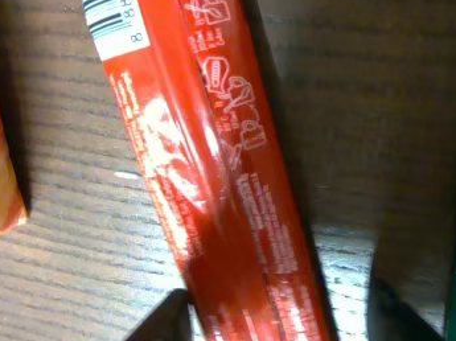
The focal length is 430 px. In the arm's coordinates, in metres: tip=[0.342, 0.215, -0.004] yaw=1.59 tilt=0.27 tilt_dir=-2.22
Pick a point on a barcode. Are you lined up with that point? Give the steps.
Barcode: pixel (106, 9)
Where the gripper would land: (267, 321)
Gap right in the picture ≈ -0.028 m
Gap up in the picture ≈ 0.066 m
Picture right, in the arm's axes = (cos(yaw), sin(yaw)) = (cos(1.59), sin(1.59)) = (-0.019, 1.000)
Picture up, in the arm's axes = (-sin(yaw), cos(yaw)) = (-1.000, -0.019)
Move = gap right × picture right + gap up × picture up = -0.028 × (-0.019, 1.000) + 0.066 × (-1.000, -0.019) = (-0.065, -0.029) m
Target = tip + move = (0.342, 0.215) + (-0.065, -0.029) = (0.277, 0.186) m
Distance to move = √((-0.065)² + (-0.029)²) = 0.071 m
Lined up (within 0.02 m)? 0.071 ≥ 0.02, so no
